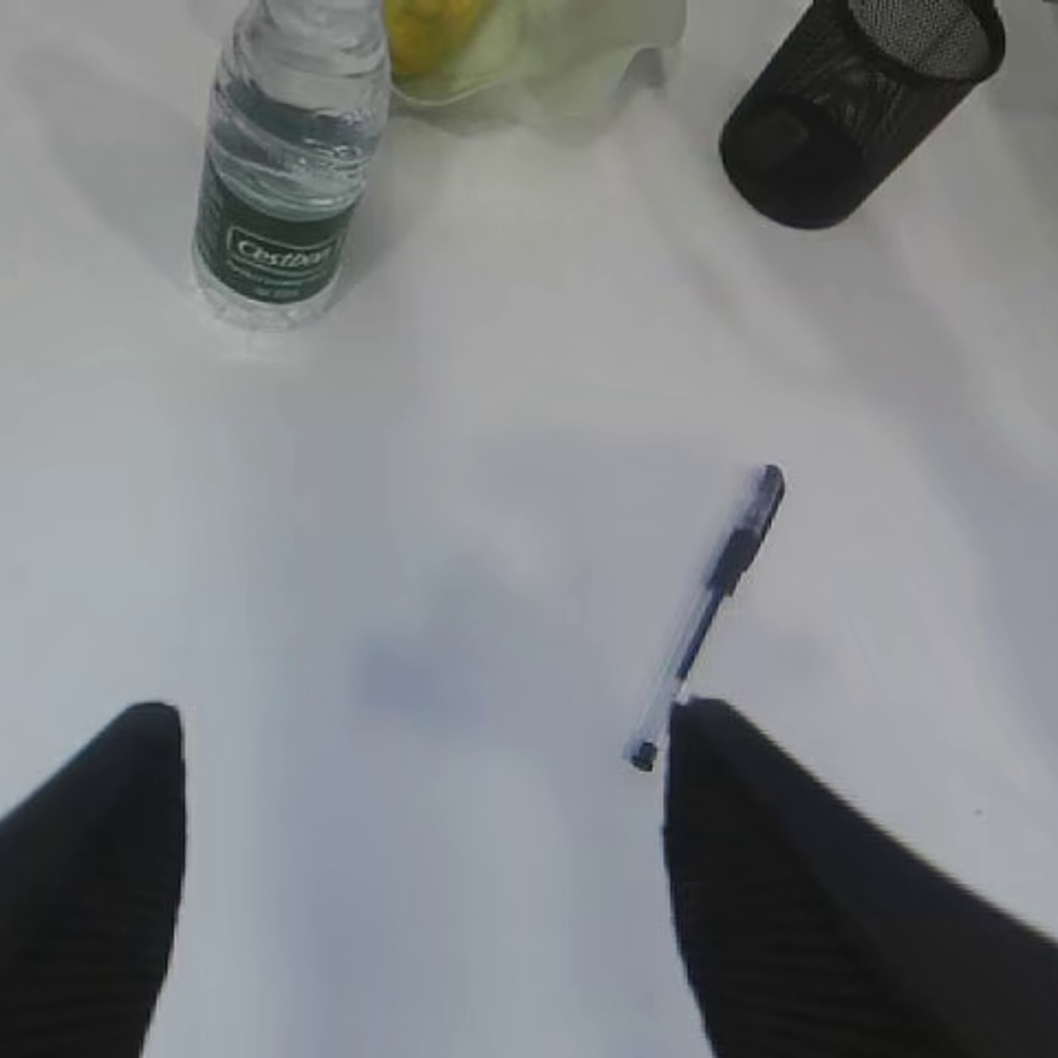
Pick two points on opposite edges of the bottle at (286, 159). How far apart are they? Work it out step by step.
True size ≈ 5.4 cm
Endpoints: (207, 150), (367, 169)
Size in the image = √((367 − 207)² + (169 − 150)²) = 161 px
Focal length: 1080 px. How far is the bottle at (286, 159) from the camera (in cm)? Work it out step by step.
Depth = focal length × true size ÷ size in the image = 1080 × 5.4 ÷ 161 = 36.2 cm
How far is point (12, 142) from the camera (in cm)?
44.5
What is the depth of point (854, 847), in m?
0.087
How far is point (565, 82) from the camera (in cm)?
51.3
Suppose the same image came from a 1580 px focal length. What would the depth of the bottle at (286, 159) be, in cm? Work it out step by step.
Depth = focal length × true size ÷ size in the image = 1580 × 5.4 ÷ 161 = 53.0 cm
